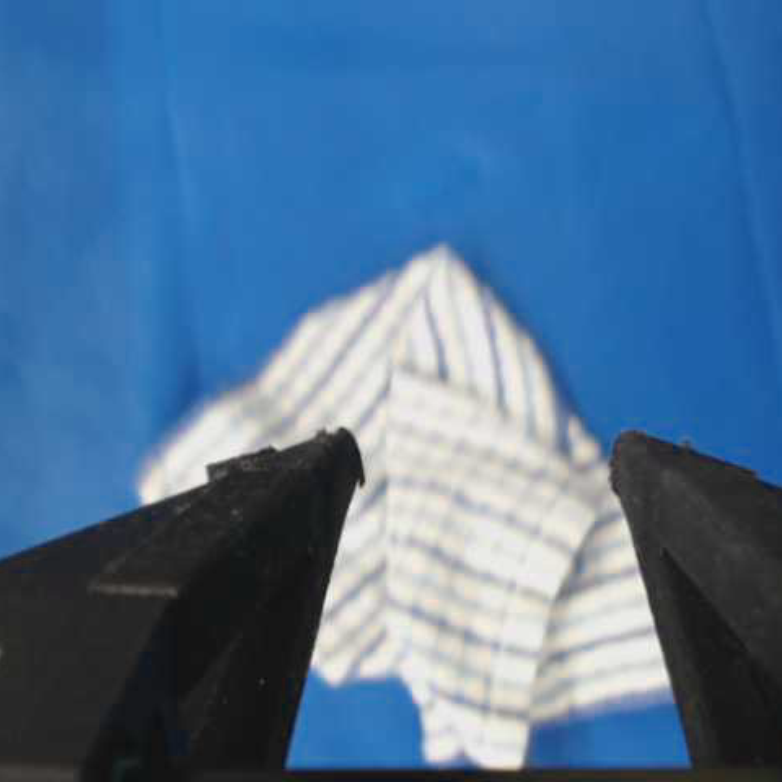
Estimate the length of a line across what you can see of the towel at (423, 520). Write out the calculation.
True size: about 21.5 cm
Edge pixels: (277, 353), (593, 713)
Size in the image = sqrt((593 - 277)^2 + (713 - 353)^2) = 479 px
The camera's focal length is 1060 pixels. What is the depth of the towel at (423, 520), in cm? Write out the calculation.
Depth = focal length * true size / size in the image = 1060 * 21.5 / 479 = 47.6 cm
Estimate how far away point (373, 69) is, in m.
0.529
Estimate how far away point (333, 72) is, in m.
0.527
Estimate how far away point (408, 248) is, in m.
0.508
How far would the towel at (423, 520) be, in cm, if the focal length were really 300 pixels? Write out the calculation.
Depth = focal length * true size / size in the image = 300 * 21.5 / 479 = 13.5 cm
